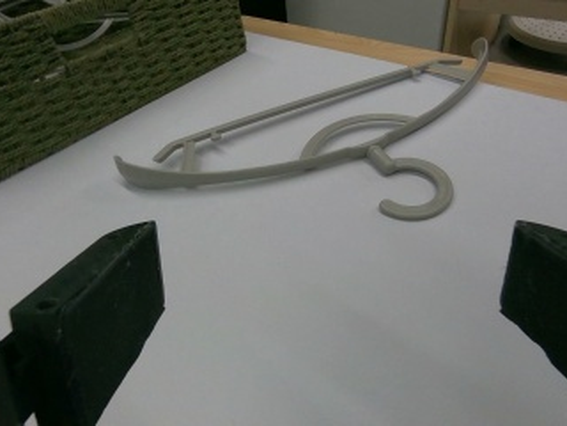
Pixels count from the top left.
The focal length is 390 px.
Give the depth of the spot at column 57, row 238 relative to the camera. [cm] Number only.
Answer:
31.3
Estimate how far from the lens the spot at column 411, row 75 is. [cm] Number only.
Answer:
42.0
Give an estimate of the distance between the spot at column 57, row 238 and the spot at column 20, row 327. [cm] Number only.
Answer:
28.8
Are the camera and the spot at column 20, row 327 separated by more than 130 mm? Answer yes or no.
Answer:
no
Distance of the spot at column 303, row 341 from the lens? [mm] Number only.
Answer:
221
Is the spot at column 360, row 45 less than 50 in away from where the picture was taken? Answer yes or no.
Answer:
yes
